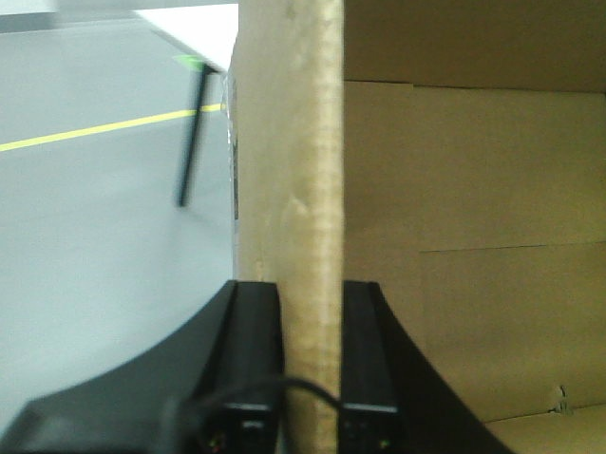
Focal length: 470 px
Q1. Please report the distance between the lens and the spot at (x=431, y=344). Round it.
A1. 35 cm

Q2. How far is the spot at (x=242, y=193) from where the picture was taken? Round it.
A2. 21 cm

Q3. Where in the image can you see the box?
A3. (x=474, y=189)

